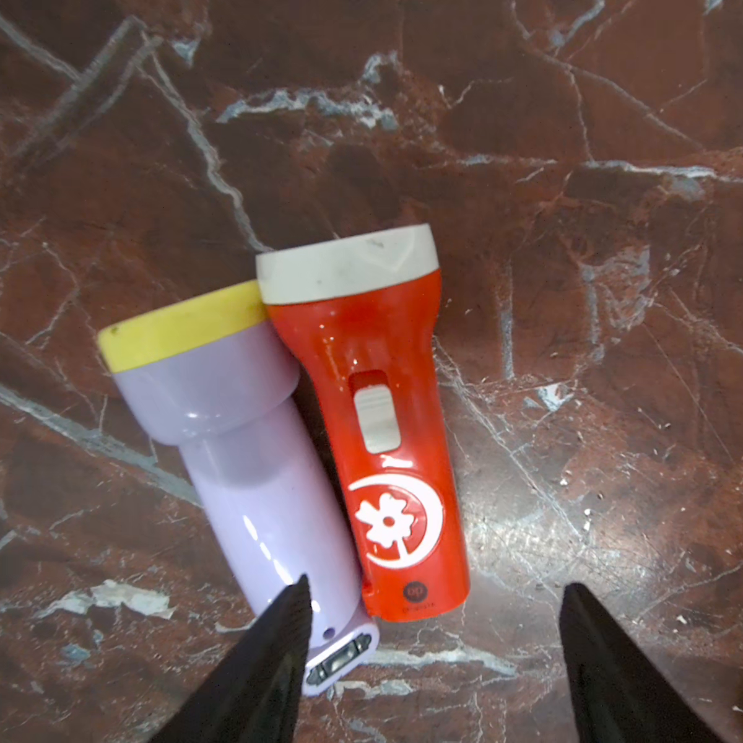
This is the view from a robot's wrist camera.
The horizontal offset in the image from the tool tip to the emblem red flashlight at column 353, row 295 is two centimetres to the left.
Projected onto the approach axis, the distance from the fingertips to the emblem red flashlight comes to three centimetres.
